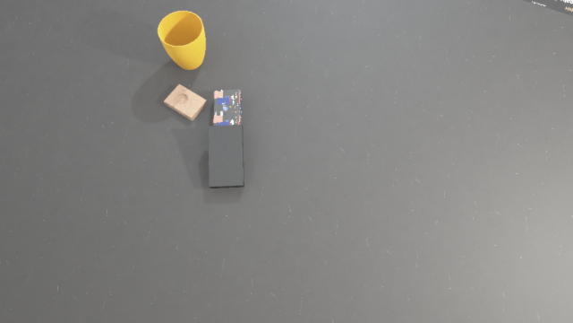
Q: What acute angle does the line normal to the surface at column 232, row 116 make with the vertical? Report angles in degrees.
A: 0 degrees.
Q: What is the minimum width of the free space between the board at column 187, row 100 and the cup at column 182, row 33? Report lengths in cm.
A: 4 cm.
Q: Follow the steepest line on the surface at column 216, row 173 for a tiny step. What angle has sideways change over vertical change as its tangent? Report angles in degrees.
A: 76 degrees.
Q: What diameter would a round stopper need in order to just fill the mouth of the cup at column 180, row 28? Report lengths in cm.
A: 9 cm.
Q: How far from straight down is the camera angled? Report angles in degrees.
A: 25 degrees.
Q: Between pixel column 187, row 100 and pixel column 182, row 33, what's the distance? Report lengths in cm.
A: 16 cm.
